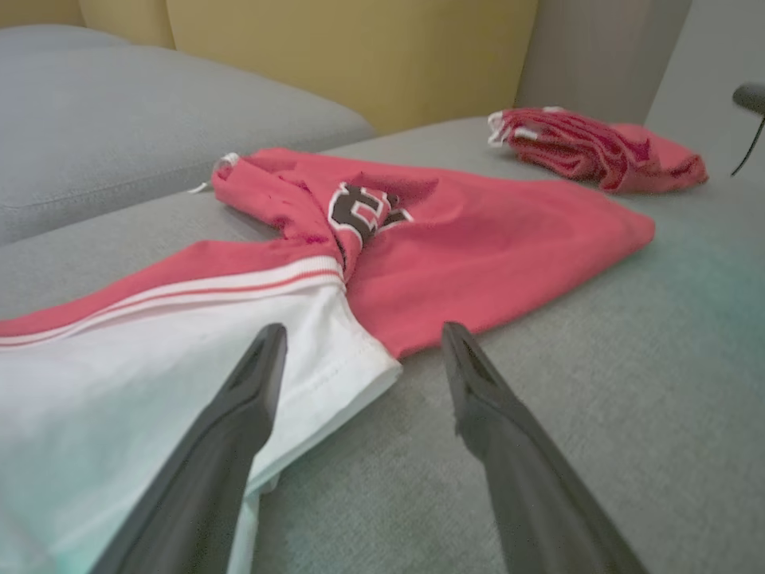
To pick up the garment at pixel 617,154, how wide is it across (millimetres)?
roughly 45mm
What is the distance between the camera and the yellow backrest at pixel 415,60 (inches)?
roughly 24.7in
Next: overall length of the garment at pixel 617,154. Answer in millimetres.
roughly 198mm
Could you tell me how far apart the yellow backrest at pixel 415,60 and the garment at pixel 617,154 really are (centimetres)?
roughly 43.8cm
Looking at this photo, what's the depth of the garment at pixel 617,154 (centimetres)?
roughly 30.8cm
